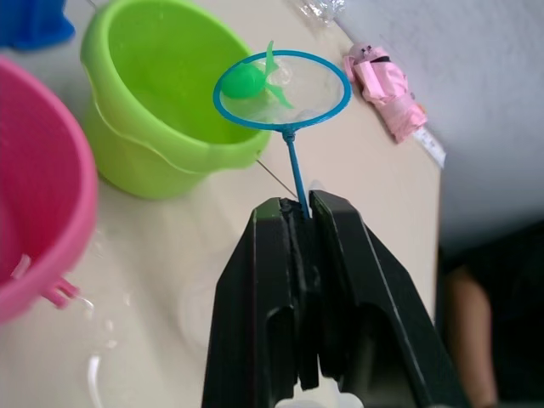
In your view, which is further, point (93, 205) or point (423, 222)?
point (423, 222)

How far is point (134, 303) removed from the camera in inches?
8.19

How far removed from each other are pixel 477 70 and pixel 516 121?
0.135m

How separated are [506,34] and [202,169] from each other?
2.004 ft

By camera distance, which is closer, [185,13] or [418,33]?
[185,13]

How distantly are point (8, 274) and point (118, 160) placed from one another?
0.269 ft

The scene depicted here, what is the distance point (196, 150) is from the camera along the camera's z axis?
178 mm

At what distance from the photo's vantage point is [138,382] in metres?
0.194

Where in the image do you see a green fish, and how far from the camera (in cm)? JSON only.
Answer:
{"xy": [249, 78], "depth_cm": 19.4}

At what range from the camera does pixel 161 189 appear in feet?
0.726

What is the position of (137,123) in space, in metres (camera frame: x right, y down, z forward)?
(-0.067, -0.038, 0.164)

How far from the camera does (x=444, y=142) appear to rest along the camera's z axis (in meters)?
0.706

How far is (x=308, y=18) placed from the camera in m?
0.513

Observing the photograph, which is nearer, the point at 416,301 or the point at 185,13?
the point at 416,301

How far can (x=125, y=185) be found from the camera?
216 millimetres

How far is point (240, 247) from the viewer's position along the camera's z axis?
0.071 m

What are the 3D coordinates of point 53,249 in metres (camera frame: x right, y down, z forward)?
(-0.077, 0.017, 0.115)

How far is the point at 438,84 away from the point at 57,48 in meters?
0.632
